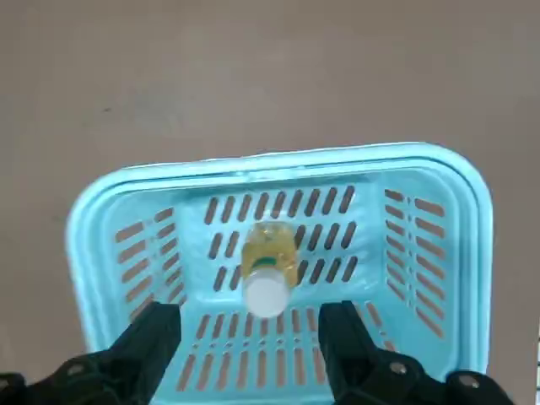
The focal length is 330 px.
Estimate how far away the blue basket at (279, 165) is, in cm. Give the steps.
True size ≈ 32.4 cm
Edges: (77, 299), (492, 261)
Apparent size = √((492 − 77)² + (299 − 261)²) = 417 px
Depth = focal length × true size / apparent size = 330 × 32.4 / 417 = 25.6 cm
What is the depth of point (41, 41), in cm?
39.2
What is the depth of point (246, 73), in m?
0.394
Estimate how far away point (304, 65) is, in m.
0.391
